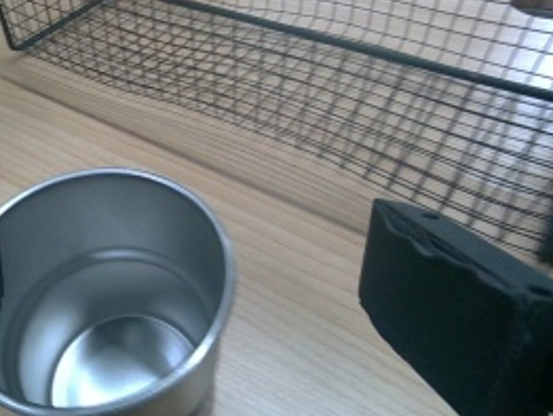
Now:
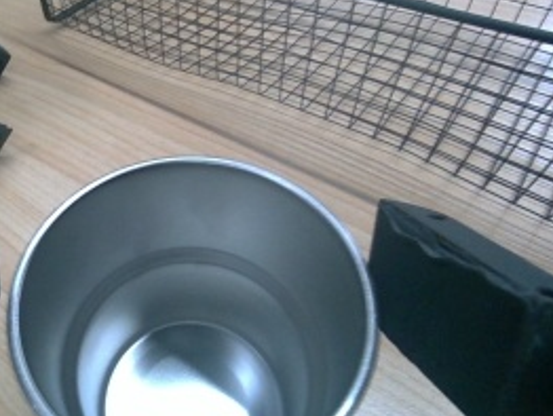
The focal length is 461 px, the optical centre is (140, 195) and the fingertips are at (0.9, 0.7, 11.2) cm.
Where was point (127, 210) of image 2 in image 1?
[56, 216]
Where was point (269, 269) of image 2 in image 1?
[177, 261]
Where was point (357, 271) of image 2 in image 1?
[224, 255]
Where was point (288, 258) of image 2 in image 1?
[187, 251]
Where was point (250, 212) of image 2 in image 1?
[157, 213]
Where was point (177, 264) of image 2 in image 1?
[109, 262]
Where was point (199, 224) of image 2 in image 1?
[121, 226]
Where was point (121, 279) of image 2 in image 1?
[58, 277]
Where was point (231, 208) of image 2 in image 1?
[142, 210]
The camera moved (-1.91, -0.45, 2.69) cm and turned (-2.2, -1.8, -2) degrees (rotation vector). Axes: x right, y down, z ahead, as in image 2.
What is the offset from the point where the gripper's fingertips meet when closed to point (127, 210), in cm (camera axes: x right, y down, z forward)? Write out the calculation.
Same point in image 1: (56, 216)
Lens distortion: small
Without the rotation = (56, 216) rotated by (2.2, 1.8, 2) degrees = (71, 196)
Disparity in x = 71 - 127 = -56 px
Pixels from centre = 71 - 140 = -69 px
Depth = (focal length · move right - pixels from centre · move ahead) / disparity = (461 · (-1.91) - (-69) · 2.69) / (-56) = (-880.51 - (-185.61)) / (-56) = -694.9 / (-56) = 12.4 cm
Right of the camera = (x - centre x) · depth / focal length = (127 - 140) · 12.4 / 461 = -0.3 cm
Down from the camera = (y - centre y) · depth / focal length = (210 - 195) · 12.4 / 461 = 0.4 cm
Offset = (right, down, depth) - fingertips = (-0.3, 0.4, 12.4) - (0.9, 0.7, 11.2) = (-1.2, -0.3, 1.2) cm
Between the fingers? maybe
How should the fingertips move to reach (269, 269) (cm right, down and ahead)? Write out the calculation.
Same point in image 1: (177, 261)
Lens distortion: small
Without the rotation = (177, 261) rotated by (2.2, 1.8, 2) degrees = (189, 245)
Disparity in x = 189 - 269 = -80 px
Pixels from centre = 189 - 140 = 49 px
Depth = (focal length · move right - pixels from centre · move ahead) / disparity = (461 · (-1.91) - 49 · 2.69) / (-80) = (-880.51 - 131.81) / (-80) = -1012.32 / (-80) = 12.7 cm
Right of the camera = (x - centre x) · depth / focal length = (269 - 140) · 12.7 / 461 = 3.6 cm
Down from the camera = (y - centre y) · depth / focal length = (269 - 195) · 12.7 / 461 = 2.0 cm
Offset = (right, down, depth) - fingertips = (3.6, 2.0, 12.7) - (0.9, 0.7, 11.2) = (2.7, 1.3, 1.5) cm
Between the fingers? maybe
